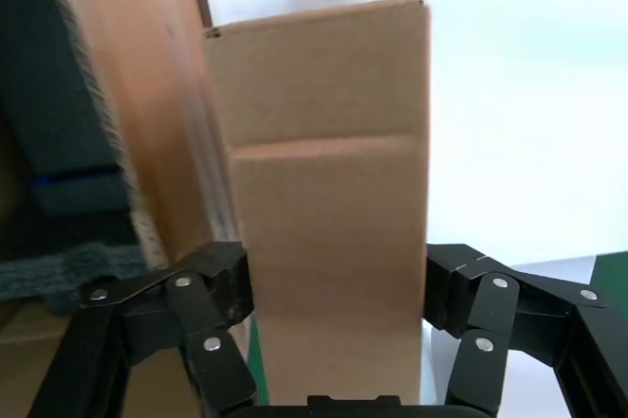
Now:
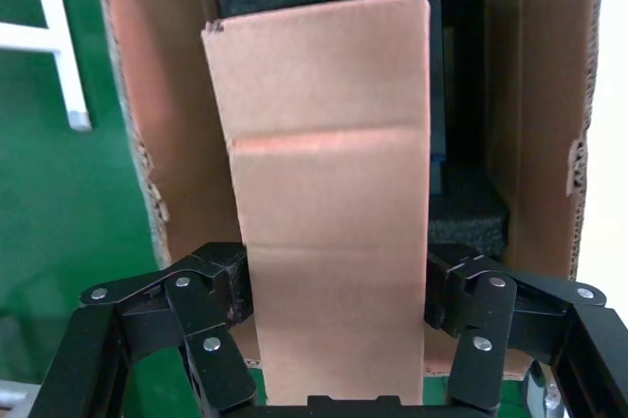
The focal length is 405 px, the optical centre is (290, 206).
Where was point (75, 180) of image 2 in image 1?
out of view
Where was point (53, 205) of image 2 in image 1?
out of view
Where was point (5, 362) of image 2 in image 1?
out of view
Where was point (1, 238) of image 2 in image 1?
out of view
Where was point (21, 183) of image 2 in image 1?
out of view
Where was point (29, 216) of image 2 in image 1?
out of view
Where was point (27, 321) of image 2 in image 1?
out of view
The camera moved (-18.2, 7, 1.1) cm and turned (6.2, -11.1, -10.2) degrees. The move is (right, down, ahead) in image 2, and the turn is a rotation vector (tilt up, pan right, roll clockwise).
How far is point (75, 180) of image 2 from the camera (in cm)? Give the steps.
In image 1: out of view, so can't triangulate
Depth by eye ≈ 134.6 cm
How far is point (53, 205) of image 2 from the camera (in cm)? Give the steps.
In image 1: out of view, so can't triangulate
Depth by eye ≈ 139.4 cm
